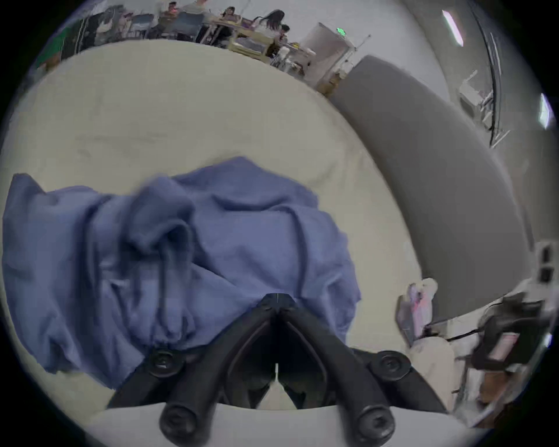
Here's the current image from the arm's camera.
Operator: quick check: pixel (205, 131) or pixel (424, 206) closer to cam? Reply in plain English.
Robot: Weighing pixel (205, 131) against pixel (424, 206) for camera distance, the nearer is pixel (205, 131).
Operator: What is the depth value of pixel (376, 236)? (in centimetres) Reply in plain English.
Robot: The depth at pixel (376, 236) is 33.5 cm.
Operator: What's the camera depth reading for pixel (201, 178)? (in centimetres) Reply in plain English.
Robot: Pixel (201, 178) lies at roughly 14.4 cm from the camera.
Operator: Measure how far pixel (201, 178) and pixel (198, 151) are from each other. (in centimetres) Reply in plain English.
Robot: In the real scene, pixel (201, 178) and pixel (198, 151) are separated by 5.5 cm, point to point.
